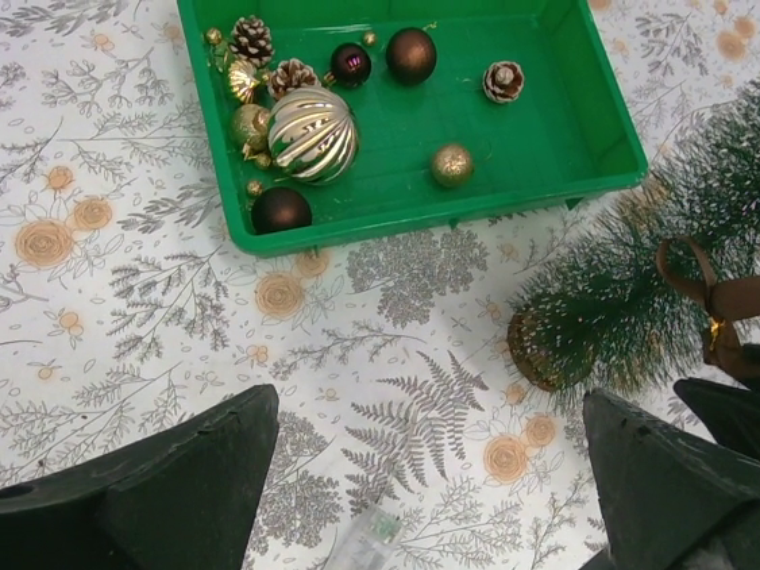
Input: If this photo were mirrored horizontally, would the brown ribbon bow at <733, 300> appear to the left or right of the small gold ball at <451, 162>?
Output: Left
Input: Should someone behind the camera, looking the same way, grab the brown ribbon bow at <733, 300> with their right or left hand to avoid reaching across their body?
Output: Right
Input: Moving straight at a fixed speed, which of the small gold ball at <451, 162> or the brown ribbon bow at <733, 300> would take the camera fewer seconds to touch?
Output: The brown ribbon bow
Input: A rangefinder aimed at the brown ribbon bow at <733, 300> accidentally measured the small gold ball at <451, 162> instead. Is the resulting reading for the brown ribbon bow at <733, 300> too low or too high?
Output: Too high
